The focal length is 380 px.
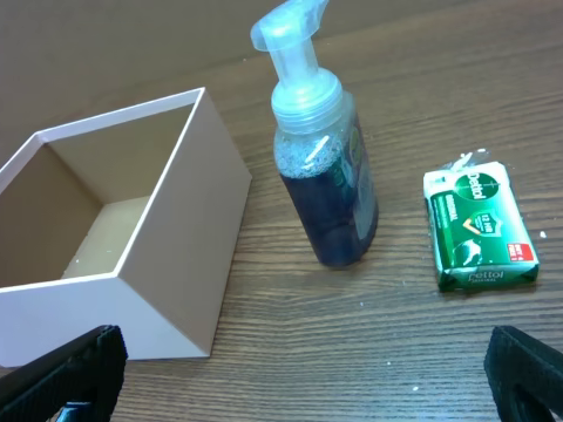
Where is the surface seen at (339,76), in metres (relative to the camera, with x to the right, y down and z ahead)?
(0.074, -0.169, 0.475)

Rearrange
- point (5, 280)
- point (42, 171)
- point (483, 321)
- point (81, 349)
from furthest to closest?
point (42, 171), point (5, 280), point (483, 321), point (81, 349)

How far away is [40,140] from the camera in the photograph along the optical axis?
36.8cm

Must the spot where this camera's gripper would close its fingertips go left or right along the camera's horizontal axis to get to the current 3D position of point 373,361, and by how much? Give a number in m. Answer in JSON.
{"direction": "right", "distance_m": 0.050}

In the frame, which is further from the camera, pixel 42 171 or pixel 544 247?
pixel 42 171

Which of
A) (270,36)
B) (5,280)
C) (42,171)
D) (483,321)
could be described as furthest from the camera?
(42,171)

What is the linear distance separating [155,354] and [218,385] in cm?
5.3

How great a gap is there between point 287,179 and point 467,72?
287mm

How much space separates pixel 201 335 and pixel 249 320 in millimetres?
36

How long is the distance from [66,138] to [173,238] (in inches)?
8.35

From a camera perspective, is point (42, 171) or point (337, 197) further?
point (42, 171)

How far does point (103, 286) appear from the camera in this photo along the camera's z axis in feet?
0.659

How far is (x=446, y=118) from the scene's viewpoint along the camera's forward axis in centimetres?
35.2

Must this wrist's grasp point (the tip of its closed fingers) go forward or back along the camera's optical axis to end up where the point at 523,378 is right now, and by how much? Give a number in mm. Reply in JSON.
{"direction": "back", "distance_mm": 18}

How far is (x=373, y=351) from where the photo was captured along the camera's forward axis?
22.8cm

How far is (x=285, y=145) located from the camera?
0.720ft

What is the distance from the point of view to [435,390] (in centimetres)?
20.2

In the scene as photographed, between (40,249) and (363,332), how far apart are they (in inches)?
11.75

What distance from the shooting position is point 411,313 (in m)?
0.236

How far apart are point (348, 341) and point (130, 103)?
1.840 feet

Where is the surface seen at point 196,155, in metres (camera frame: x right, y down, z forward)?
(-0.061, -0.040, 0.277)

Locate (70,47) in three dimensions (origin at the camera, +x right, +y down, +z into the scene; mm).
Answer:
(-370, -289, 683)

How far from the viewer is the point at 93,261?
0.376 meters

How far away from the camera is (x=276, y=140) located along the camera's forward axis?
22.7 centimetres

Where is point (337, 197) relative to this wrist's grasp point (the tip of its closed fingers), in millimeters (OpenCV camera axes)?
(29, -43, 134)

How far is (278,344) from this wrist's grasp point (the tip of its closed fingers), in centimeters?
16.8

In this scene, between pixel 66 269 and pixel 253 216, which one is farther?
pixel 66 269
